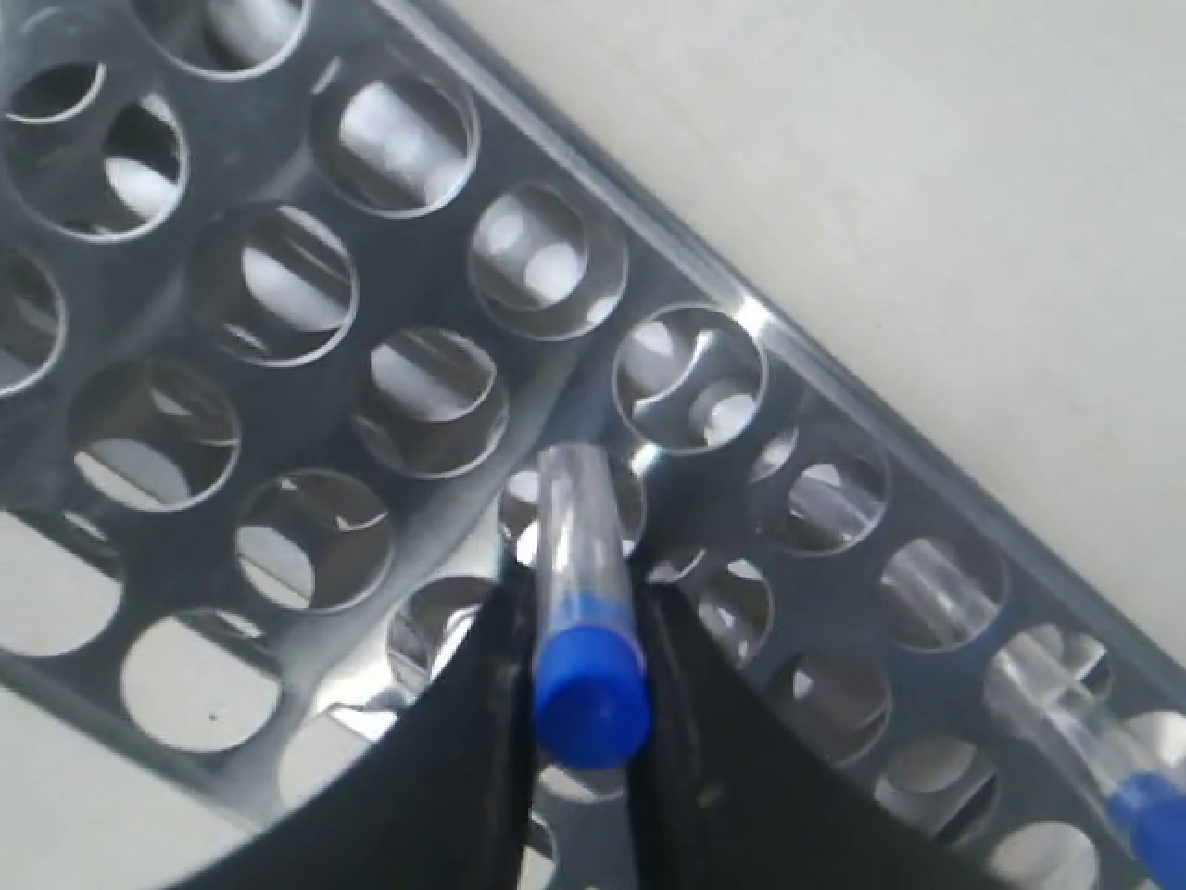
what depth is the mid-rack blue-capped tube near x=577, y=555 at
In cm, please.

The mid-rack blue-capped tube near x=577, y=555 lies at roughly 11.5cm from the camera.

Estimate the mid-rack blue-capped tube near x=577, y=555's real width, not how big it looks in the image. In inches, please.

The span of the mid-rack blue-capped tube near x=577, y=555 from edge to edge is 0.4in.

